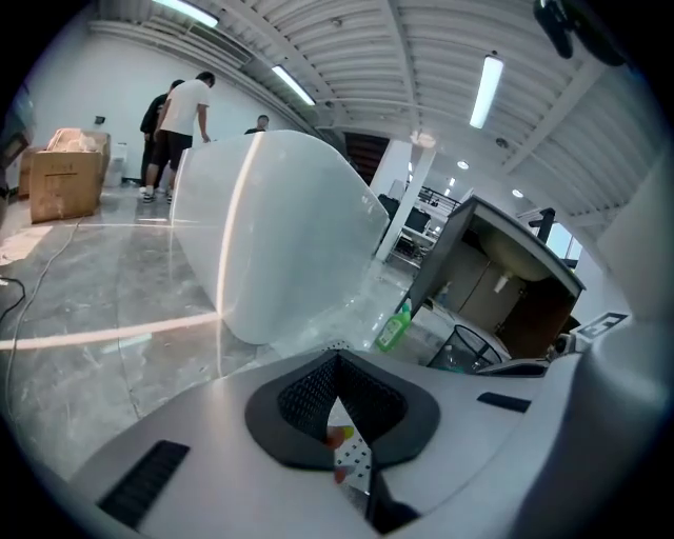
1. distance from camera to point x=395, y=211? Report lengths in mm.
That's 3167 mm.
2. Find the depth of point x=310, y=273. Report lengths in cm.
Roughly 46.6 cm.
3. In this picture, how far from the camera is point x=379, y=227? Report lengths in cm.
Roughly 82.2 cm.
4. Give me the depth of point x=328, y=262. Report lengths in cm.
Close to 52.4 cm.
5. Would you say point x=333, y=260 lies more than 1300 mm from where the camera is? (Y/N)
N
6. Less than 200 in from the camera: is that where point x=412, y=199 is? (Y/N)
Y
